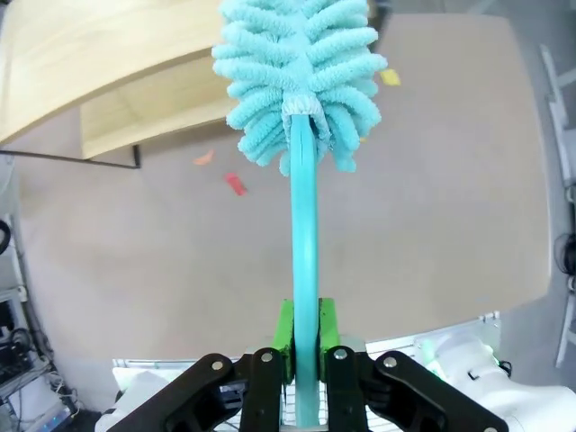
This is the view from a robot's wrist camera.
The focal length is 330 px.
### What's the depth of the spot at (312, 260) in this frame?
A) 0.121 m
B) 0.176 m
A

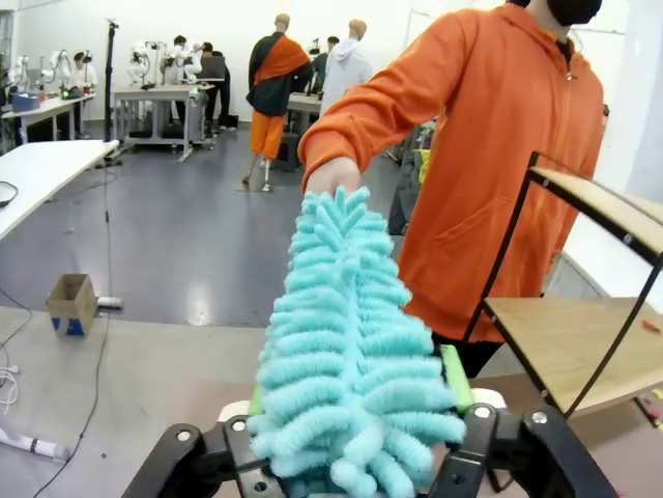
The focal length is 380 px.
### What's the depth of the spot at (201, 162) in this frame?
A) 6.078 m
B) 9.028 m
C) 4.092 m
C

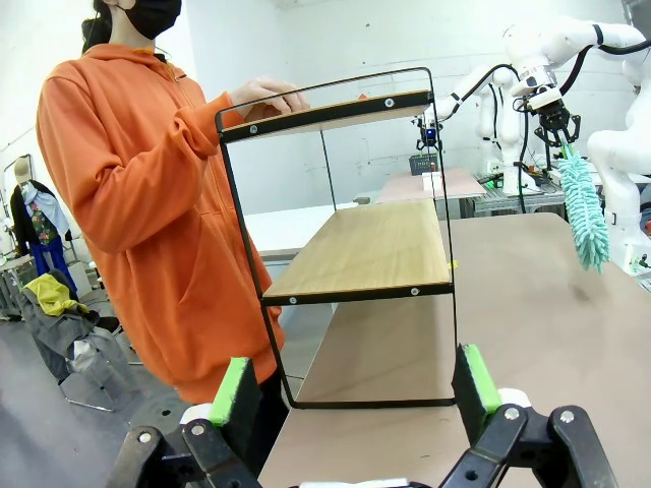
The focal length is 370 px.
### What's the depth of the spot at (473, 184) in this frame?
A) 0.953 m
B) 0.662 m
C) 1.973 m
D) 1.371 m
C

